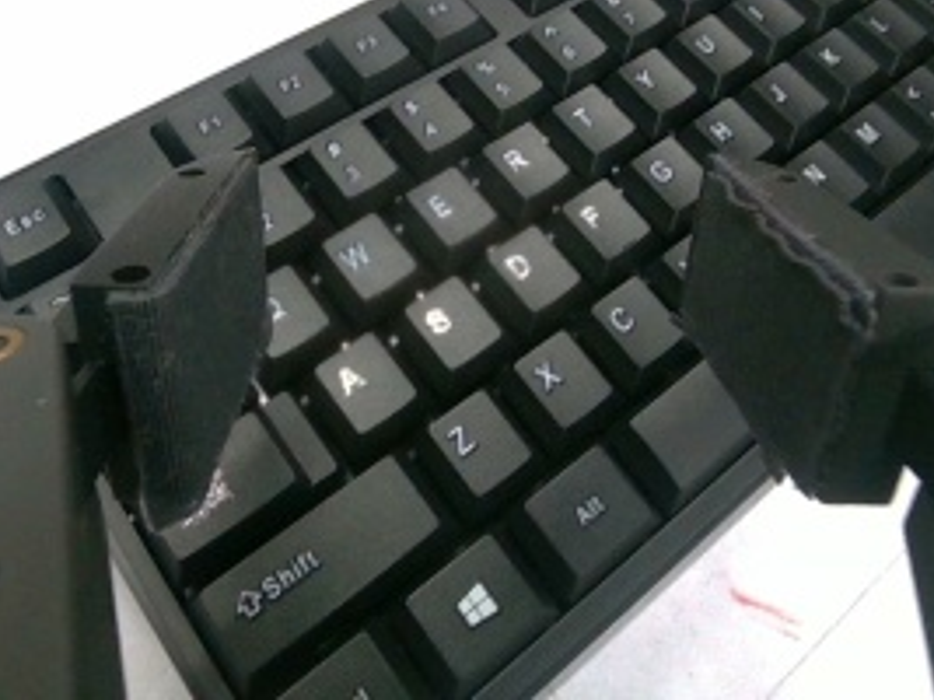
The keyboard sits 17.8 cm from the camera.
Measured along its longest side, the Shift key @ [309, 579] is about 3.8 cm.
Side to side, the width of the Shift key @ [309, 579] is about 1.6 cm.
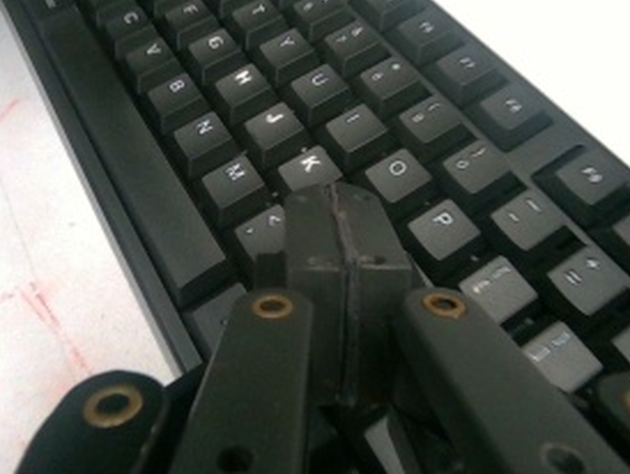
The keyboard sits 15.7 cm from the camera.
Side to side, the width of the long space bar is about 1.6 cm.
